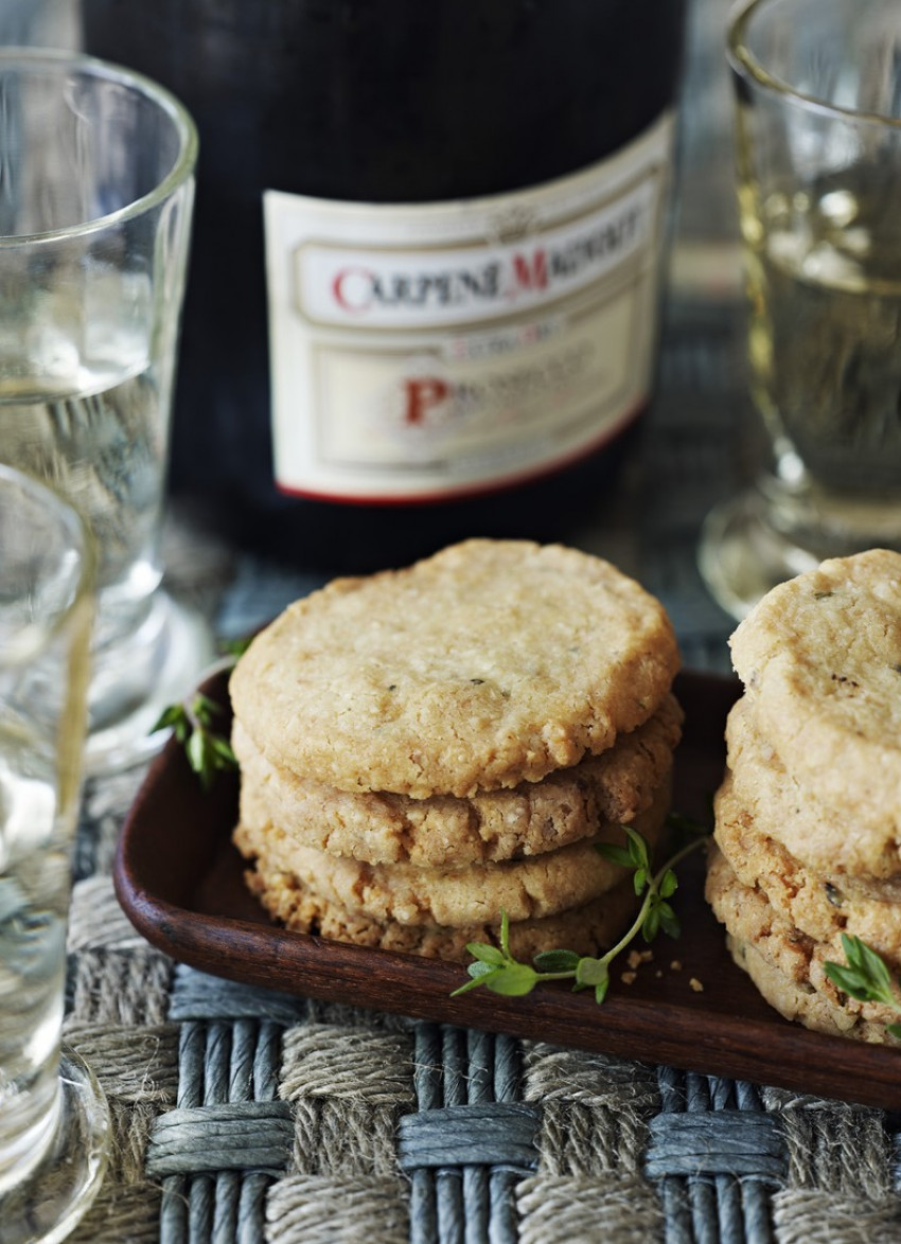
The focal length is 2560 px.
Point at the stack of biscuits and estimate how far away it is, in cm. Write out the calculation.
Position in the image: (458, 749)
Endpoints: (237, 846), (674, 652)
Size in pixels = sqrt((674 - 237)^2 + (846 - 652)^2) = 478 px
True size: about 6.8 cm
Depth = focal length * true size / size in pixels = 2560 * 6.8 / 478 = 36.4 cm
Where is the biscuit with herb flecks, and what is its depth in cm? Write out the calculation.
Position in the image: (458, 671)
Endpoints: (234, 708), (671, 637)
Size in pixels = sqrt((671 - 234)^2 + (708 - 637)^2) = 443 px
True size: about 6.4 cm
Depth = focal length * true size / size in pixels = 2560 * 6.4 / 443 = 37.0 cm
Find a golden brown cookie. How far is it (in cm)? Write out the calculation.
Position in the image: (463, 819)
Endpoints: (243, 819), (660, 785)
Size in pixels = sqrt((660 - 243)^2 + (819 - 785)^2) = 418 px
True size: about 5.8 cm
Depth = focal length * true size / size in pixels = 2560 * 5.8 / 418 = 35.5 cm
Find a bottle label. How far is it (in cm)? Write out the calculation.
Position in the image: (462, 330)
Endpoints: (276, 412), (659, 244)
Size in pixels = sqrt((659 - 276)^2 + (412 - 244)^2) = 418 px
True size: about 7.5 cm
Depth = focal length * true size / size in pixels = 2560 * 7.5 / 418 = 45.9 cm
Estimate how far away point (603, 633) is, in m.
0.374
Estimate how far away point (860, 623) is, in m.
0.355
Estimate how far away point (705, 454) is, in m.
0.533
